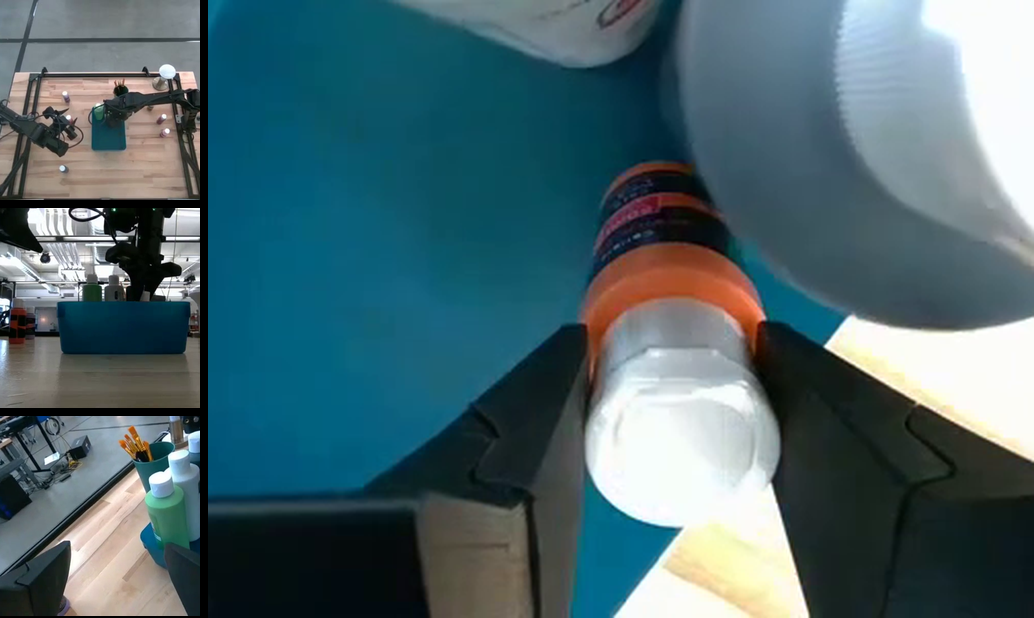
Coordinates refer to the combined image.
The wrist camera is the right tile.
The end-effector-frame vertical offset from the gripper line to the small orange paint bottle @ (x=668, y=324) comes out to 0.4 inches up.
